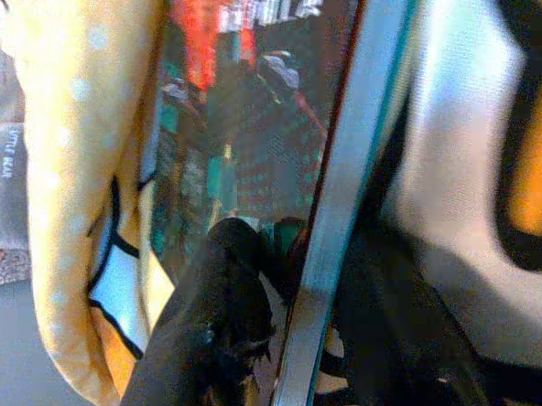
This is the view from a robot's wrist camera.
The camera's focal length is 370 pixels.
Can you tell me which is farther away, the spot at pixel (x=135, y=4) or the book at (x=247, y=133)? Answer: The spot at pixel (x=135, y=4).
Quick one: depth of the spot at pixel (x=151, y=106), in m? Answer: 0.208 m.
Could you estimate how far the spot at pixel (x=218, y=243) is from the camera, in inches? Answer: 3.1 in.
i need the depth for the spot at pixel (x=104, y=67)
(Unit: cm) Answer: 18.3 cm.
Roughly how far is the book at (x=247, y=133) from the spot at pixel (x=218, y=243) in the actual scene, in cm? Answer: 4.4 cm.
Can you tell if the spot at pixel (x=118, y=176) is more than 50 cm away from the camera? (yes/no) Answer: No.
